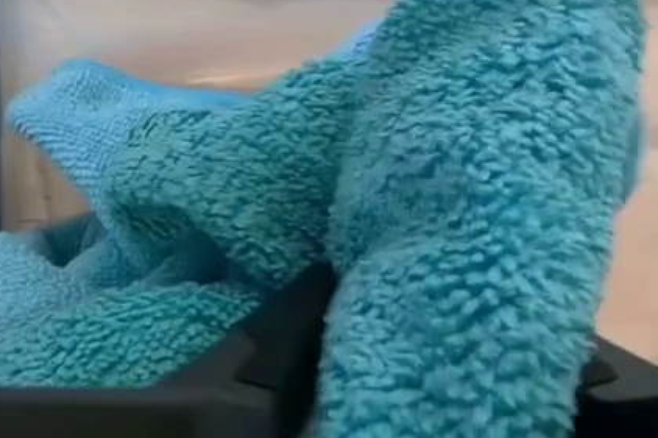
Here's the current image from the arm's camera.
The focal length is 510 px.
Distance, please: fingertips to the blue towel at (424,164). Give it in m. Roughly is fine.
Answer: It measures 0.05m.
